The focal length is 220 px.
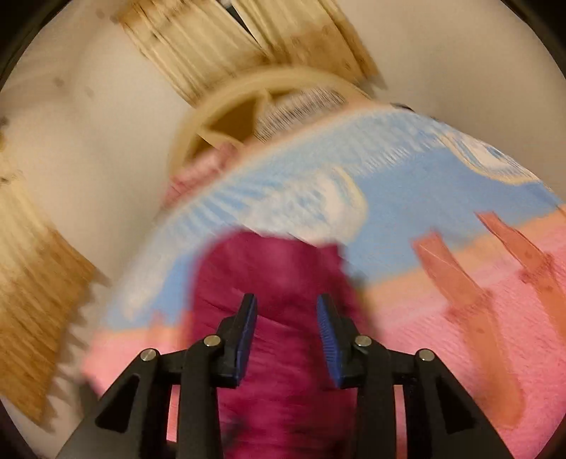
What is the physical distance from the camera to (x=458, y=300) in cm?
18.6

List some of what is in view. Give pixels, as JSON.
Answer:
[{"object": "jacket", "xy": [276, 282]}]

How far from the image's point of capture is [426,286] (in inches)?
8.88

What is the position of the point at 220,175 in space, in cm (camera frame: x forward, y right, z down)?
(122.6, -39.0, -41.0)

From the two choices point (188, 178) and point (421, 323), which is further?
point (188, 178)

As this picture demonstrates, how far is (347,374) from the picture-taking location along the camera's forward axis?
63mm

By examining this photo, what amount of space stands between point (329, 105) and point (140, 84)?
1.666 metres

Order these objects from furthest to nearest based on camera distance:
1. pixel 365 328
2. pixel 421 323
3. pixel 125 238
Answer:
pixel 125 238 > pixel 365 328 > pixel 421 323

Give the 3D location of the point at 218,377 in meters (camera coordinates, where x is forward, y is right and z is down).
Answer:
(0.063, -0.023, 0.047)

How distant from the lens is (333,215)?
0.427 m

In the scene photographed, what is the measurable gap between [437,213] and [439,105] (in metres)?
1.718

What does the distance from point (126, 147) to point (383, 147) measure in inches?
88.38

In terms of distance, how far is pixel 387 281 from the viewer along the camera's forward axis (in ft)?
0.873

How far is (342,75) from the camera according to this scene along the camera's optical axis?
4.016 ft

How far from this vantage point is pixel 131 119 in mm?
1411

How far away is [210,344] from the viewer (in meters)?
0.072

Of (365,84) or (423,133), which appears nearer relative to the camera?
(423,133)

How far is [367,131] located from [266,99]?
1.081m
